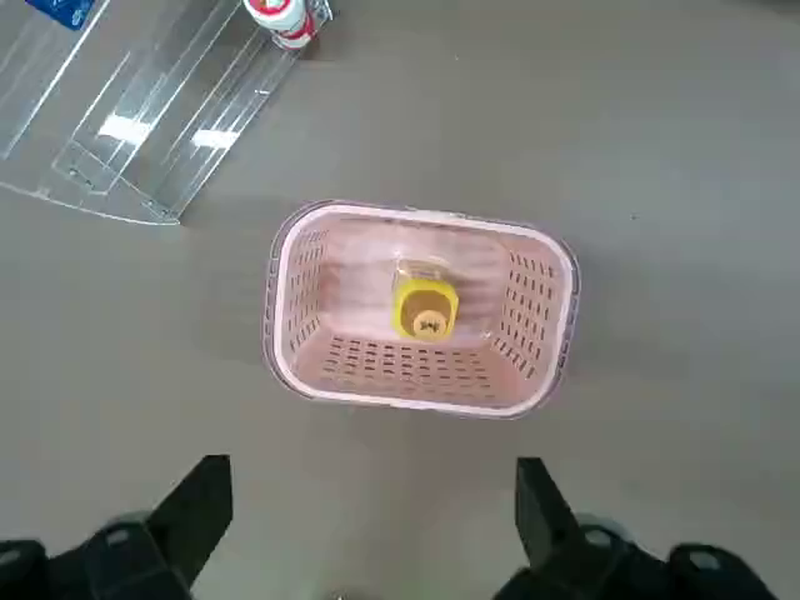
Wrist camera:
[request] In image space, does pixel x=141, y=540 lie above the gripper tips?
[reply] no
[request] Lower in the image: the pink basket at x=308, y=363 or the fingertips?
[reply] the fingertips
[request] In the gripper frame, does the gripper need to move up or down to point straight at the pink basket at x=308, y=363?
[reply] down
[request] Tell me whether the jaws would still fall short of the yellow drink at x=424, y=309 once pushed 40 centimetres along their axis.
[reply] no
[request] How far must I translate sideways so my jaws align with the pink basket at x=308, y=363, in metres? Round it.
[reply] left 0.10 metres
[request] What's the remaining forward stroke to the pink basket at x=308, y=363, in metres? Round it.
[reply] 0.36 metres
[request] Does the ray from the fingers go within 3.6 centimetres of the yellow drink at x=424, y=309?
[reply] yes
